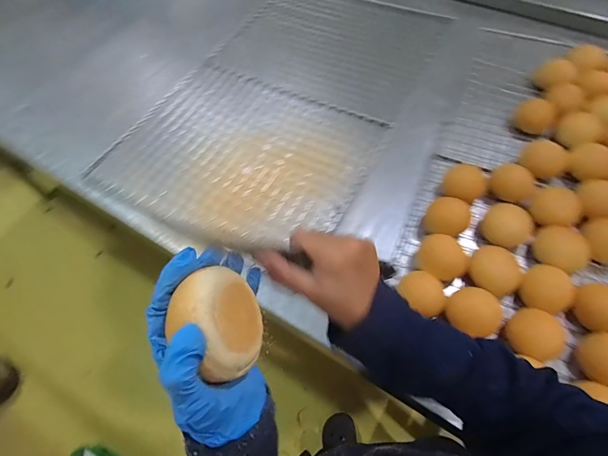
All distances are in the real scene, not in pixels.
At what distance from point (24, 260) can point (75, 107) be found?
919 mm

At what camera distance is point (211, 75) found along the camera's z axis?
35.42 inches

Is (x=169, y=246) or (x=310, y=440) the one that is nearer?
(x=169, y=246)

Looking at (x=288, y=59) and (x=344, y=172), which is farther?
(x=288, y=59)

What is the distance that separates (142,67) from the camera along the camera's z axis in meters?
1.11

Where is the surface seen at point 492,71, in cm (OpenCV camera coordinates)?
(47.2, -39.2, 87.8)

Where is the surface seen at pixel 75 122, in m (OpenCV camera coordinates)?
(-0.677, -0.312, 1.040)

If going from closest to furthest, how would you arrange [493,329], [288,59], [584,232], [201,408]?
[201,408]
[493,329]
[584,232]
[288,59]

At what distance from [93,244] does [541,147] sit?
1.73 metres

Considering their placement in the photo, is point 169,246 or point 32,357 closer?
point 169,246

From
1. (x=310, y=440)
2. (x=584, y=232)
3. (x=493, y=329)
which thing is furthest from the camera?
(x=310, y=440)

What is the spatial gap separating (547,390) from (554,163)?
551 millimetres

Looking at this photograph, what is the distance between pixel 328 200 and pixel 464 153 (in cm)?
31.0

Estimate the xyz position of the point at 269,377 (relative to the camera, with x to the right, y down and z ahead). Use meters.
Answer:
(-0.124, 0.533, 1.251)

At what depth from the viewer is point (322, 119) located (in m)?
0.80

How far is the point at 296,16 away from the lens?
1038 millimetres

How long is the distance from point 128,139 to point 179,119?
0.12 m

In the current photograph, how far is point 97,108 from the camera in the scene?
1.06 m

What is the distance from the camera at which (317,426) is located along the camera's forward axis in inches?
47.76

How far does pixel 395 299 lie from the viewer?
1.090 feet

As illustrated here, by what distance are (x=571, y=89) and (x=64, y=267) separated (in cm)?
188.7

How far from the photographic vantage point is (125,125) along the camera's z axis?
1.04 meters

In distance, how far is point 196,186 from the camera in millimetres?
733
